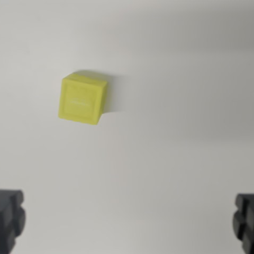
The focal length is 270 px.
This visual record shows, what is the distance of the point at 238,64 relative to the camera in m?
0.386

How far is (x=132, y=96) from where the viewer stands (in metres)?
0.409

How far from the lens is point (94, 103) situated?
0.362 m

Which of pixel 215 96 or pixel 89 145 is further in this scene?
pixel 89 145

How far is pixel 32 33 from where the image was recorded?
38.7 centimetres

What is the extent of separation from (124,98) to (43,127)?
13.9 centimetres

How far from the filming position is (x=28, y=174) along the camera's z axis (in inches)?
18.16

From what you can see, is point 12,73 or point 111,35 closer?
point 111,35

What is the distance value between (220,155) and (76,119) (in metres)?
0.237

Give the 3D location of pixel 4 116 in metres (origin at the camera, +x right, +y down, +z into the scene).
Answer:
(-0.193, -0.017, 0.429)

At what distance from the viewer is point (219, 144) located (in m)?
0.426

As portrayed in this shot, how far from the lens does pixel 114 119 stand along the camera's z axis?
0.422 metres

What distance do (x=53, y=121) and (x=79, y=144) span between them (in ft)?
0.181

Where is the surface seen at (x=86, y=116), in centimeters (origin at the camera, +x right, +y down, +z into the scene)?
(-5.5, -1.4, 36.8)

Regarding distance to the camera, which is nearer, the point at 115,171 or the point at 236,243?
the point at 115,171

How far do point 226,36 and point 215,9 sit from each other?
0.130 feet

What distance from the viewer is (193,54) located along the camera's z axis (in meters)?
0.385

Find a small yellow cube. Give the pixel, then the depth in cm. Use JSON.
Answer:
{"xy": [82, 99], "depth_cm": 36.0}
